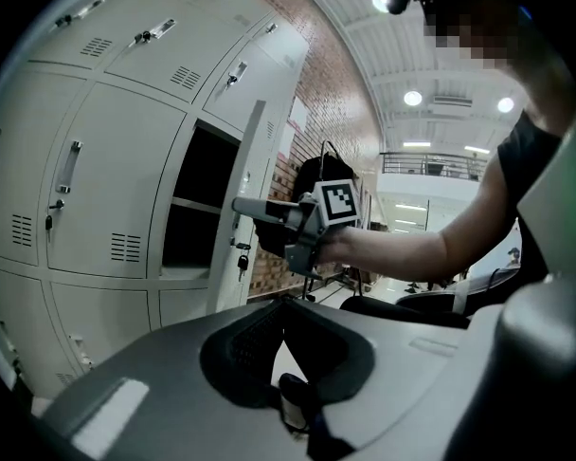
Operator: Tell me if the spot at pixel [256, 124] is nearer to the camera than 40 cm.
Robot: Yes.
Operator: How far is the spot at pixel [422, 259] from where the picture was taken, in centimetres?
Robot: Approx. 18.8 cm.
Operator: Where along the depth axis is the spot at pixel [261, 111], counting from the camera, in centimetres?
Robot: Approx. 20.0 cm.
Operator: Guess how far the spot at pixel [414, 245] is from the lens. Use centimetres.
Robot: Approx. 20.2 cm.
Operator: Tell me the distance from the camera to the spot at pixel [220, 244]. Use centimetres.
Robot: Approx. 20.7 cm.
